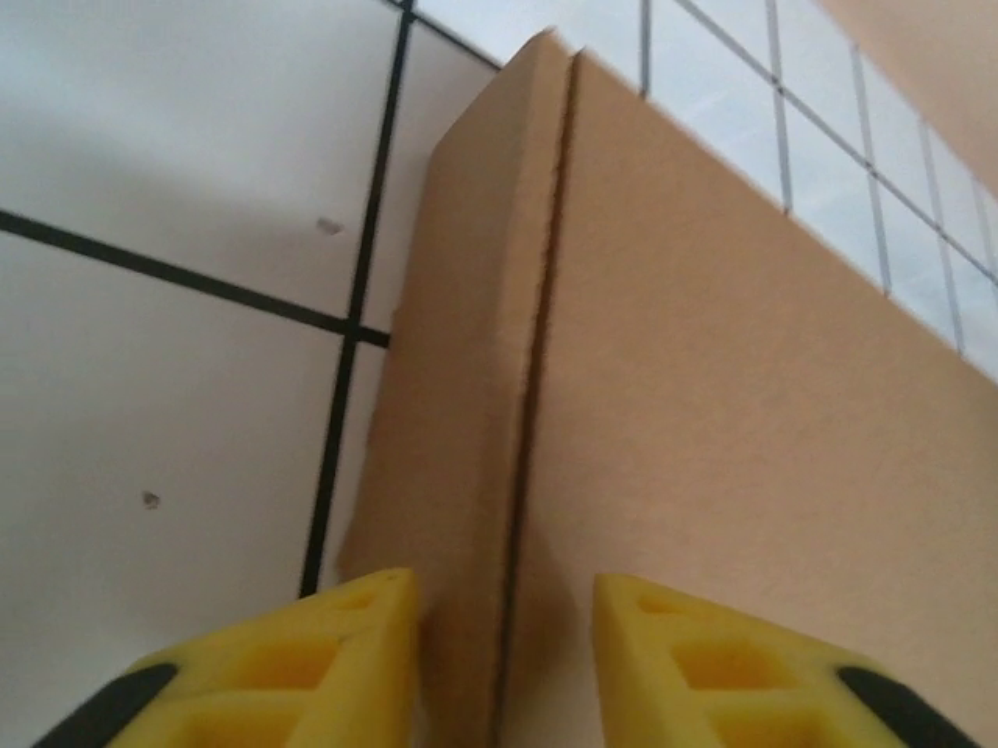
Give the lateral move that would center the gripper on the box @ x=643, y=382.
28 mm to the right.
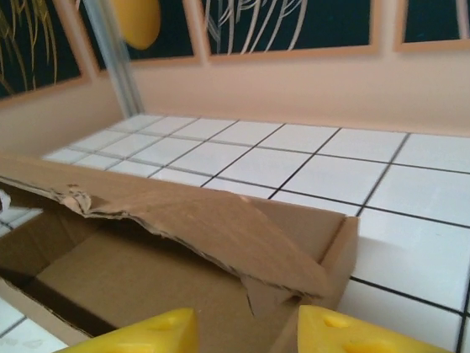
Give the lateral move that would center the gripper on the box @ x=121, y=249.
120 mm to the left.
